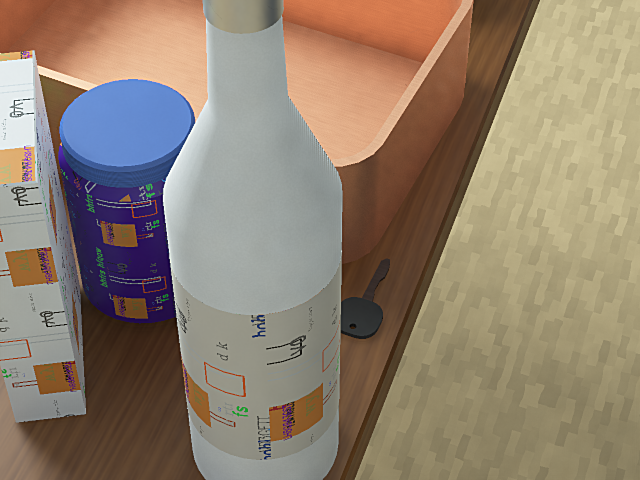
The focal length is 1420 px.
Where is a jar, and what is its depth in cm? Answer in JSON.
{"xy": [123, 193], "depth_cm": 71.1}
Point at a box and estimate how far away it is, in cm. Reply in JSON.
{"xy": [35, 258], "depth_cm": 65.5}
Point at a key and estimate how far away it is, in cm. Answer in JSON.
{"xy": [364, 308], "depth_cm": 79.4}
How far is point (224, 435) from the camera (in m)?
0.674
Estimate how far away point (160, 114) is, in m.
0.725
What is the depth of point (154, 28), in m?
0.959
